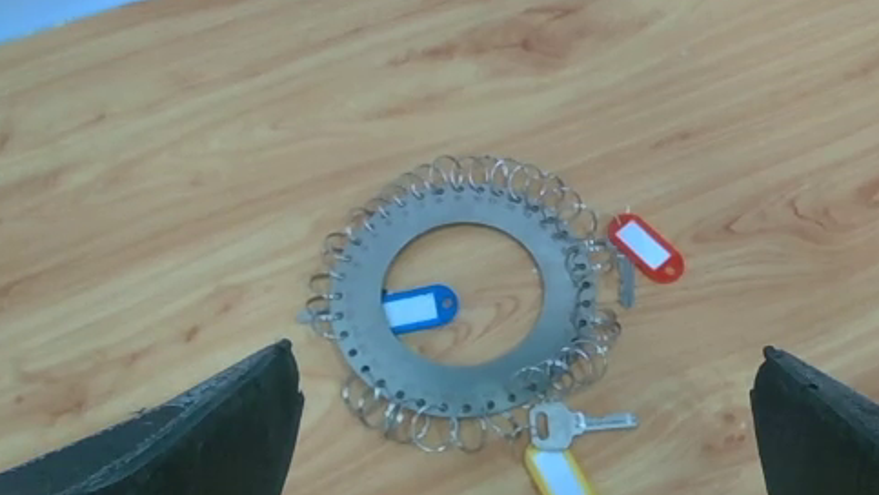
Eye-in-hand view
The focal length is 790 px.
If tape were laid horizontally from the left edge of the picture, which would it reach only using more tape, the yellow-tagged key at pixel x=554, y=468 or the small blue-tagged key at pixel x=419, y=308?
the yellow-tagged key
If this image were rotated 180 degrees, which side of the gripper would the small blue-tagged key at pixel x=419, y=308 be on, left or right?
right
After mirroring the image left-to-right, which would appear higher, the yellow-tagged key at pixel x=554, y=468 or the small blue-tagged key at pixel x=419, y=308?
the small blue-tagged key
